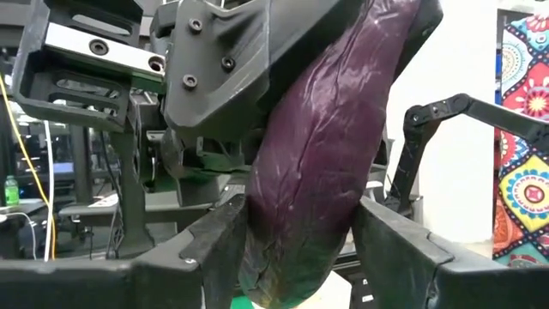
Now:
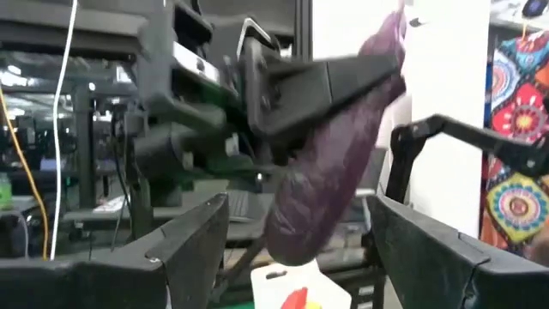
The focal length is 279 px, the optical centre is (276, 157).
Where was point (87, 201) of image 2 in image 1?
[84, 197]
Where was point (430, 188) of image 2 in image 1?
[440, 180]
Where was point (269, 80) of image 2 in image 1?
moved
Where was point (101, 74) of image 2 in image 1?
hidden
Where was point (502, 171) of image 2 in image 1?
[515, 158]
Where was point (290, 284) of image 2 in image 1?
hidden
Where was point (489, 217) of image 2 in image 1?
[502, 206]
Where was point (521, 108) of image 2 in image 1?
[534, 90]
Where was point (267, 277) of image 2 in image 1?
hidden
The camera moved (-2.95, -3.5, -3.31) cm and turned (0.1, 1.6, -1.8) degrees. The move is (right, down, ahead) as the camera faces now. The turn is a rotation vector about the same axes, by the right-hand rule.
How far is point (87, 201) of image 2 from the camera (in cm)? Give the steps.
Same point in image 1: (84, 197)
Lens distortion: small
Corrected for the turn = (84, 197) rotated by (-0.1, -1.6, 1.8) degrees = (71, 192)
Parallax in x = 71 - 87 = -16 px
Pixels from centre = 71 - 276 = -205 px
Depth = (focal length · move right - pixels from centre · move ahead) / parallax = (279 · (-2.95) - (-205) · (-3.31)) / (-16) = (-823.05 - 678.55) / (-16) = -1501.6 / (-16) = 93.8 cm
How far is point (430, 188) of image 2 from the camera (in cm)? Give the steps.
Same point in image 1: (440, 180)
Lens distortion: small
Corrected for the turn = (440, 180) rotated by (-0.1, -1.6, 1.8) degrees = (429, 185)
Parallax in y = 185 - 188 = -3 px, too small to triangulate
Estimated depth ≈ 293.6 cm
